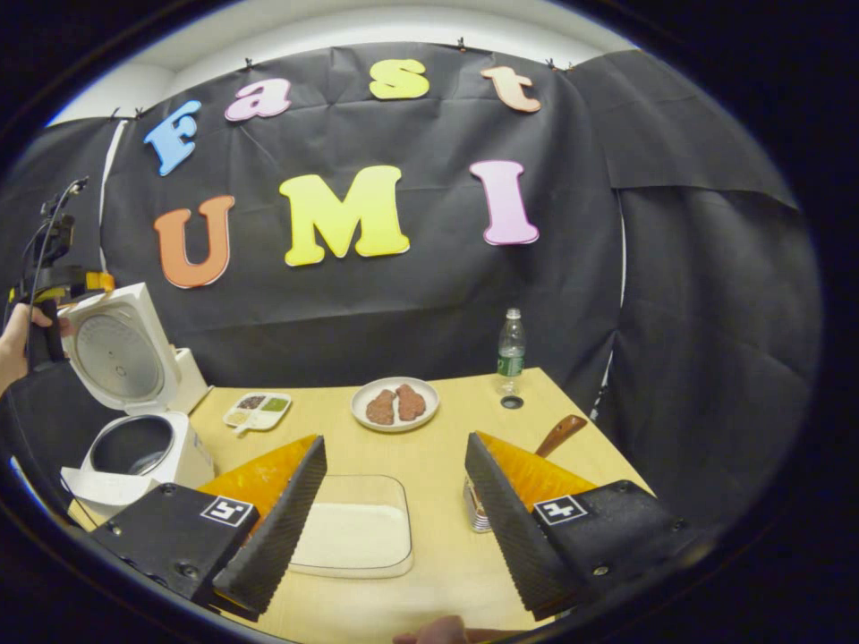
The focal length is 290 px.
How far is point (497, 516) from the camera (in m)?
0.08
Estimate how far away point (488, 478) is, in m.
0.10
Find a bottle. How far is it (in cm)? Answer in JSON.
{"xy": [512, 338], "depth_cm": 61.3}
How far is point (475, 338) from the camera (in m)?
0.85
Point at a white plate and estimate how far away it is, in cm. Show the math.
Position in the image: (388, 383)
Opposite edges: (351, 404), (438, 404)
Span in the image = 438 - 351 = 87 px
Real span ≈ 20.6 cm
Distance = focal length * real span / span in the image = 290 * 20.6 / 87 = 68.7 cm
